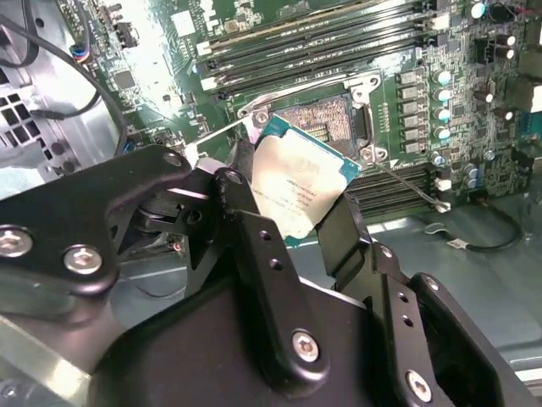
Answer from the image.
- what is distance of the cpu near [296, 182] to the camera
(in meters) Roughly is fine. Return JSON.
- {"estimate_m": 0.14}
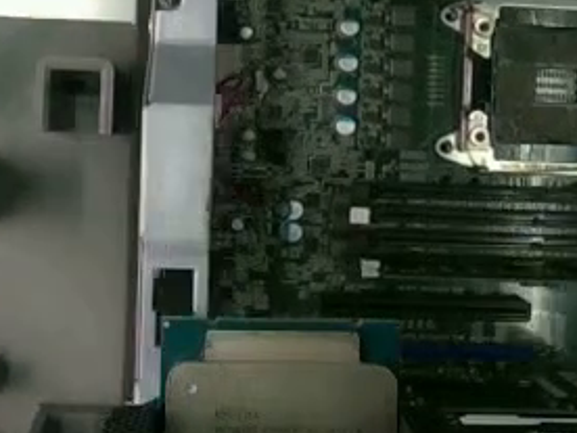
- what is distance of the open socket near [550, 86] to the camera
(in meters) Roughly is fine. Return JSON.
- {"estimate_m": 0.36}
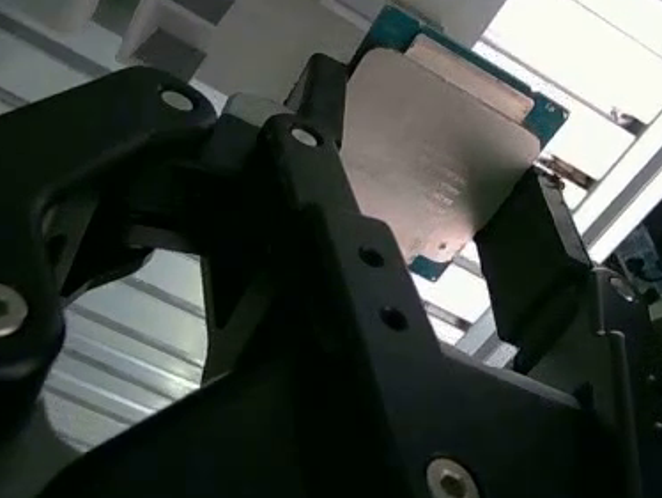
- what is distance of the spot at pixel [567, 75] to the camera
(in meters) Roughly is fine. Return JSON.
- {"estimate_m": 0.34}
